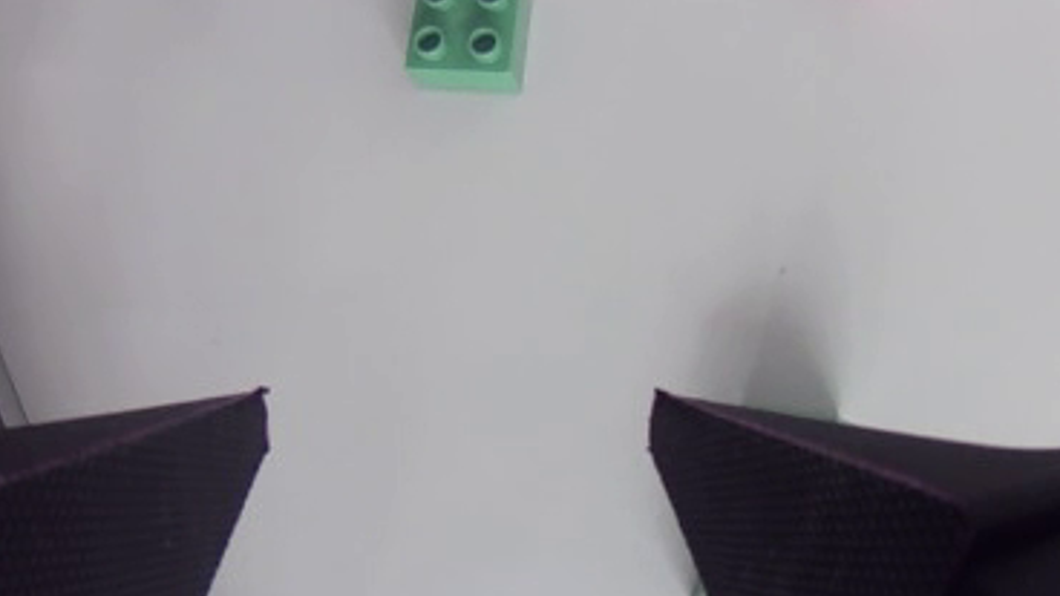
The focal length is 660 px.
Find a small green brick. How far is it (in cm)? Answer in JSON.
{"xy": [470, 27], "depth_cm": 18.0}
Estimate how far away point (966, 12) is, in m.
0.16
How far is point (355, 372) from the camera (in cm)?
19.8
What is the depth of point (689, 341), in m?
0.17
